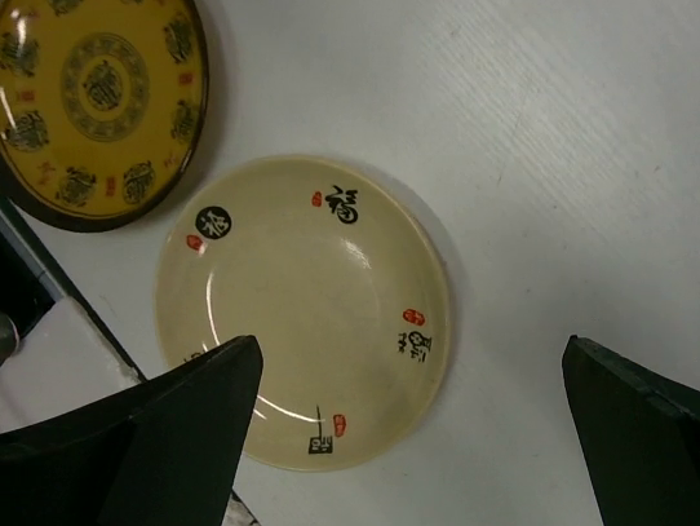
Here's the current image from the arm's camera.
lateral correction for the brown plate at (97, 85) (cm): left: 16.5
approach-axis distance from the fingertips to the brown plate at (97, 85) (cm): 16.6
